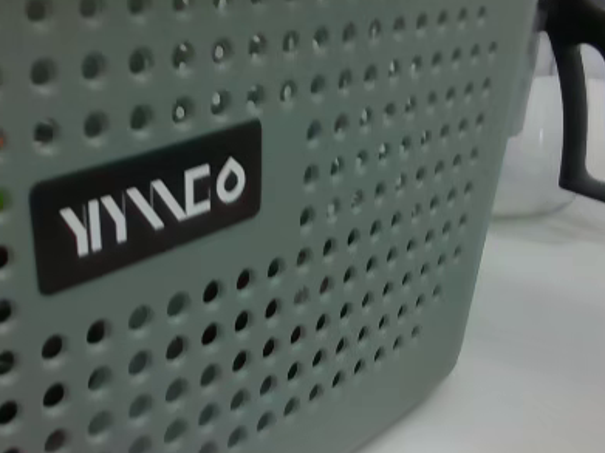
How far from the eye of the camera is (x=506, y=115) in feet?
0.962

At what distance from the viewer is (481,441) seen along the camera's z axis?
30.7 cm

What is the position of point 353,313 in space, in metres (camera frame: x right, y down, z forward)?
(0.013, 0.023, 0.251)

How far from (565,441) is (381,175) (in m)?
0.125

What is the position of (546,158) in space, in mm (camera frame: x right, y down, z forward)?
(130, -36, 523)

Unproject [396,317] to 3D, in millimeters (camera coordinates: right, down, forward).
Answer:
(27, 26, 272)

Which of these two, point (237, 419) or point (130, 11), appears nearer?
point (130, 11)

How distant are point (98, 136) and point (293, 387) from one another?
0.096 metres

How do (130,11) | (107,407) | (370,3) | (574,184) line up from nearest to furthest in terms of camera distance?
(130,11) < (107,407) < (370,3) < (574,184)

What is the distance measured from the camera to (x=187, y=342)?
0.200 metres

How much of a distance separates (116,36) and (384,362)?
14.3cm

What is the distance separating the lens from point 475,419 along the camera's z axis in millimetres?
319

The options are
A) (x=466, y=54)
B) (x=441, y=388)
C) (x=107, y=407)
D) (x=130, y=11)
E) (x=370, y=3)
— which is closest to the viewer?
(x=130, y=11)

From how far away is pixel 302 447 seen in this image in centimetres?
25.0

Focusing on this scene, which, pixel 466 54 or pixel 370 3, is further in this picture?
pixel 466 54

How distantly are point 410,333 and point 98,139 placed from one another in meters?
0.142

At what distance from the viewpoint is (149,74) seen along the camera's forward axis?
0.563ft

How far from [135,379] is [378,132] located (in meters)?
0.088

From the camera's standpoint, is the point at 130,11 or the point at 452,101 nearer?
the point at 130,11

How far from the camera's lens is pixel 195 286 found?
0.645 ft

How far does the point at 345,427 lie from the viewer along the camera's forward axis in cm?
26.7

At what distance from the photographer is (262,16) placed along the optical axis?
0.190m
